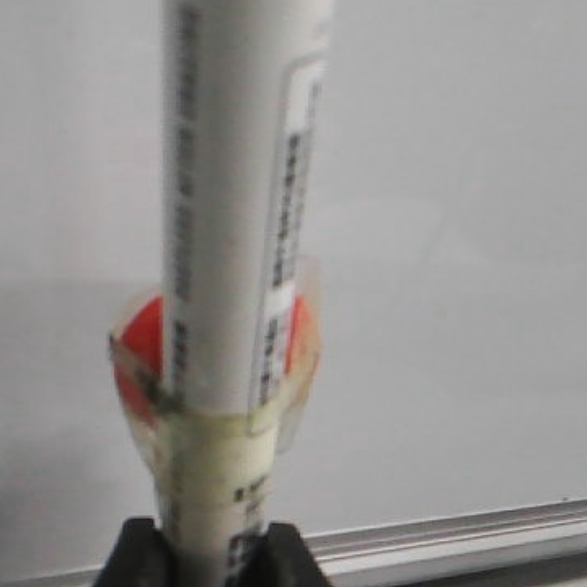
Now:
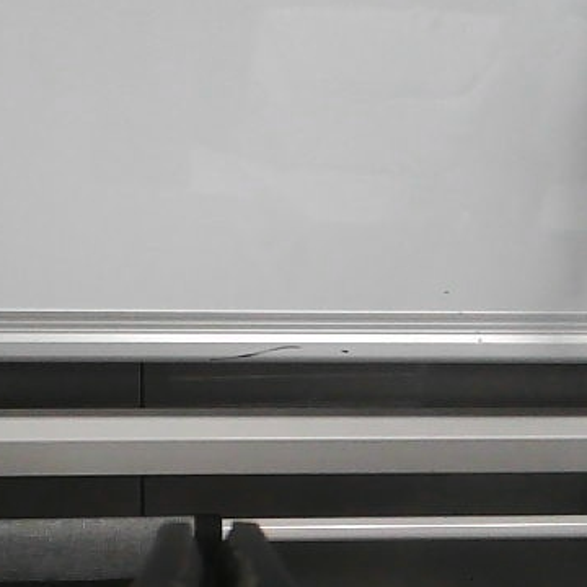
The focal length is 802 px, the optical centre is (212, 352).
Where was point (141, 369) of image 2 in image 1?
out of view
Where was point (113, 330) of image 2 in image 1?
out of view
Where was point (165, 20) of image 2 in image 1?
out of view
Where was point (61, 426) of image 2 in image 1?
out of view
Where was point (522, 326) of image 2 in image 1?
out of view
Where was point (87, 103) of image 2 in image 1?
out of view
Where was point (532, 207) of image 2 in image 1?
out of view
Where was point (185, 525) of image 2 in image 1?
on the gripper
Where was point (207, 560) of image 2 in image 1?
on the gripper
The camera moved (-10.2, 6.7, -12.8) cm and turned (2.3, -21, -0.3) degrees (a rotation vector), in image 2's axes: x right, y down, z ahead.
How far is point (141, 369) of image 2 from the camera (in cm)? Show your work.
Match in image 1: out of view, so can't triangulate
Estimated depth ≈ 30.0 cm
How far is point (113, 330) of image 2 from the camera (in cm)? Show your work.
Match in image 1: out of view, so can't triangulate
Estimated depth ≈ 28.5 cm
